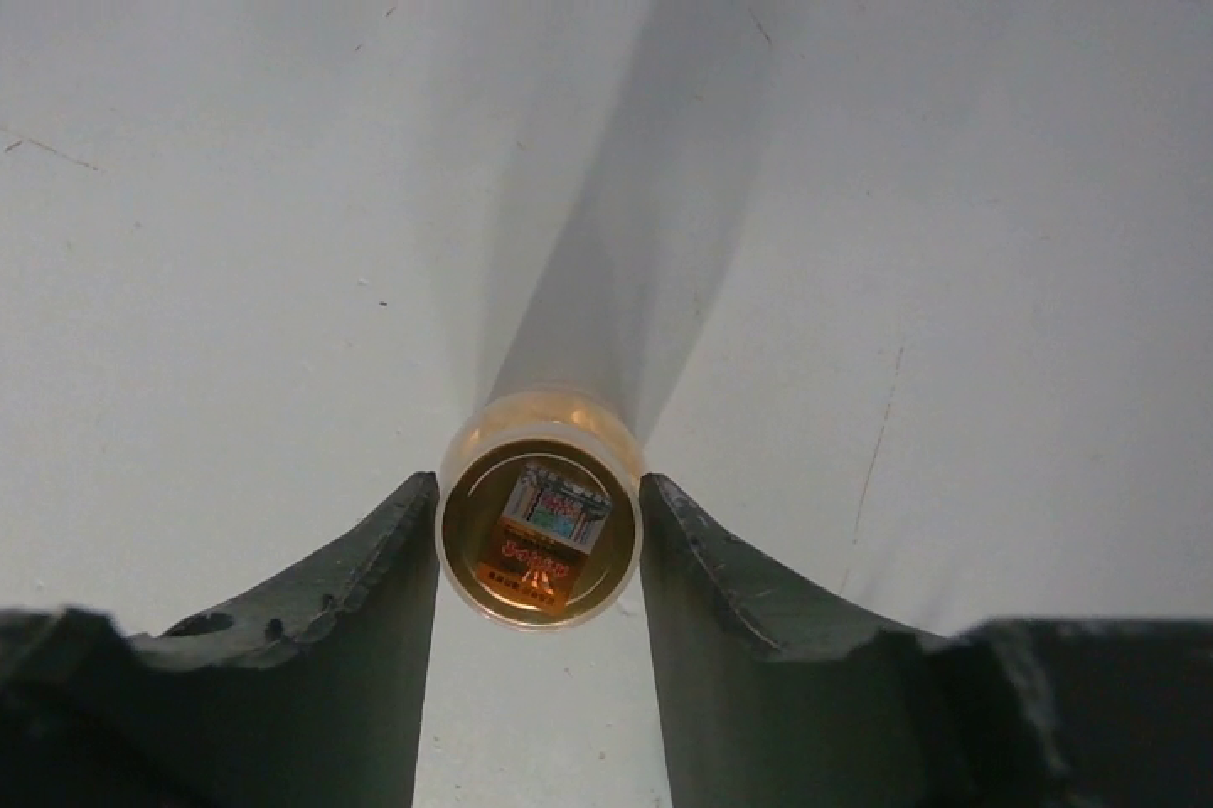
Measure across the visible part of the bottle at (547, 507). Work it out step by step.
Physical size ≈ 3.8 cm
Edge pixels: (439, 503), (639, 512)
Size in pixels = sqrt((639 - 439)^2 + (512 - 503)^2) = 200 px
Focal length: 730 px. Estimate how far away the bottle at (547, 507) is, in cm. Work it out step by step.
Depth = focal length * physical size / size in pixels = 730 * 3.8 / 200 = 13.9 cm
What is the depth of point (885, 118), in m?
0.218
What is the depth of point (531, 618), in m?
0.140
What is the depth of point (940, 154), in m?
0.218
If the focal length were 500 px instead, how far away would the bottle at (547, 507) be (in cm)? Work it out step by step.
Depth = focal length * physical size / size in pixels = 500 * 3.8 / 200 = 9.5 cm
